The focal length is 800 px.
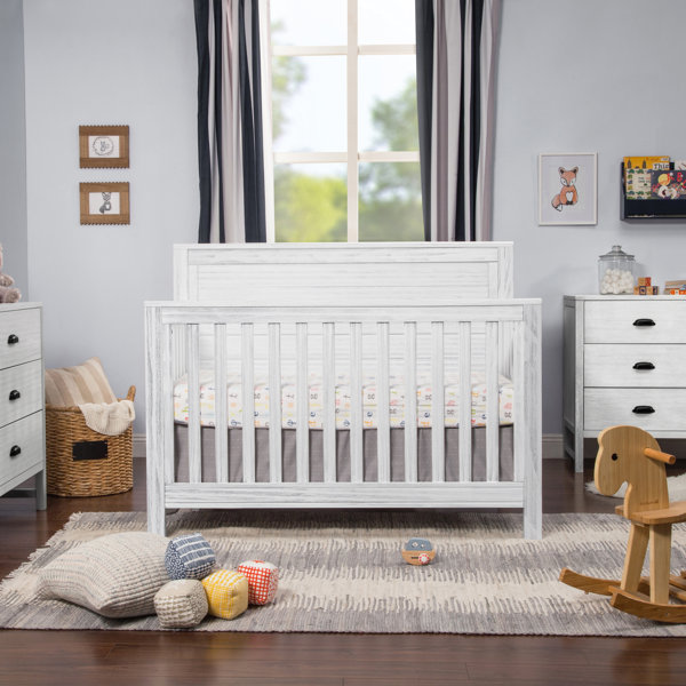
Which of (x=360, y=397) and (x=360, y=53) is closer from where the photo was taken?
(x=360, y=397)

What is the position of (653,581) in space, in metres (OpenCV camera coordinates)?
(0.67, 0.52, 1.74)

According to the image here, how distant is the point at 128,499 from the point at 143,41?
6.74 feet

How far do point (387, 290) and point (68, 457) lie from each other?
1.35 metres

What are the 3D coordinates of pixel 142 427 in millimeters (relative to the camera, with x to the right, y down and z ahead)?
(-936, 392, 3736)

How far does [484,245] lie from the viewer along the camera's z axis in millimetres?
3041

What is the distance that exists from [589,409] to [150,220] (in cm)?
210

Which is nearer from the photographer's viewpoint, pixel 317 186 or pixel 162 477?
pixel 162 477

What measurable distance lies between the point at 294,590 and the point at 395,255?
1510 millimetres

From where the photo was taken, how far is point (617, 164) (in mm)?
3604

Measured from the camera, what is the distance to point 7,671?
5.03 ft

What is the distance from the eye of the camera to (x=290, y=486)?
2391 mm

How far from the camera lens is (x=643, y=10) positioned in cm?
357

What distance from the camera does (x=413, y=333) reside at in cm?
236

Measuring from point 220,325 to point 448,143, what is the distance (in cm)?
165

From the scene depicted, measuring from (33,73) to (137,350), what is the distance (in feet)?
4.38

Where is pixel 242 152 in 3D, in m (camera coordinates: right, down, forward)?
(-0.44, -0.84, 3.54)

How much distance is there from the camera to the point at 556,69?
11.8ft

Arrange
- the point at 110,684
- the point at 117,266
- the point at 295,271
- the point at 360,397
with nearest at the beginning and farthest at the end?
the point at 110,684 < the point at 360,397 < the point at 295,271 < the point at 117,266

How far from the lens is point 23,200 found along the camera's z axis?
143 inches

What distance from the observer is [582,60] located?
11.8ft

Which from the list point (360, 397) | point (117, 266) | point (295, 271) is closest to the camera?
point (360, 397)

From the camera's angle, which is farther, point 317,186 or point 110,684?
point 317,186
